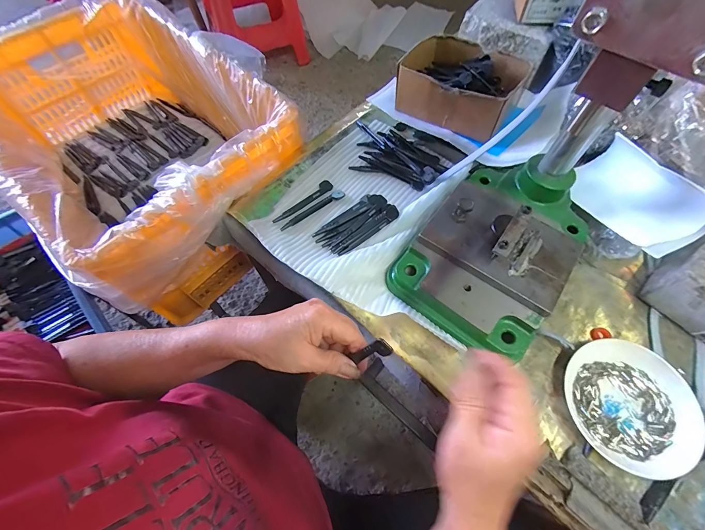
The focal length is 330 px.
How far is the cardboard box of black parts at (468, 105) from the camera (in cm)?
49.9
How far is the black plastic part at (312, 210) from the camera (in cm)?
43.2
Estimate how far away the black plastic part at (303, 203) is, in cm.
43.8
